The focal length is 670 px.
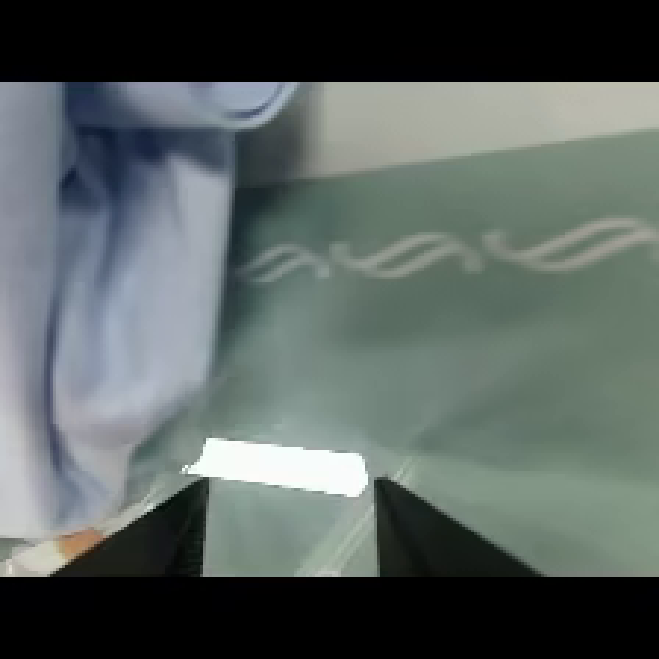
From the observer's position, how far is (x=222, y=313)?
7.99 inches

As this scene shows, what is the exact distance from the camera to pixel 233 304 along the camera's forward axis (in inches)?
7.85

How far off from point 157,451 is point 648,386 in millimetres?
162

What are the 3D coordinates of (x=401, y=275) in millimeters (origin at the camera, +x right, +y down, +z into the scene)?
(29, -23, 167)

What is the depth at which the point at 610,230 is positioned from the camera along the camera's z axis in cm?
13.9

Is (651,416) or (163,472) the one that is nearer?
(651,416)

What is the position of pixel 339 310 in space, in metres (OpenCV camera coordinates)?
(0.014, -0.015, 0.181)

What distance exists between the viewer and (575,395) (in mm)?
156

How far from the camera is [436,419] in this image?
178 millimetres

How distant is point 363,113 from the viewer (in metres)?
0.15

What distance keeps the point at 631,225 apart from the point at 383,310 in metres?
0.06

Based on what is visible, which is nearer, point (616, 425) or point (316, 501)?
point (616, 425)

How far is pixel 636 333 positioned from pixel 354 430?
7.9 centimetres

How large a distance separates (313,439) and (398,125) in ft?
0.31

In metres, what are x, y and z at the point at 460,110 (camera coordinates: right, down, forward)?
(0.037, -0.055, 0.144)

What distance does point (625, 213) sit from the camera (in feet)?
0.45

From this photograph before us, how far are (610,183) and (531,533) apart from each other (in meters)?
0.09

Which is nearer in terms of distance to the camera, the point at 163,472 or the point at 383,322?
the point at 383,322

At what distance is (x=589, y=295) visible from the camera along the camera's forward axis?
0.478 ft

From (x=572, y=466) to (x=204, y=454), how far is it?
0.12 metres

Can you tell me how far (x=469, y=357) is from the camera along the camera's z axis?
166mm
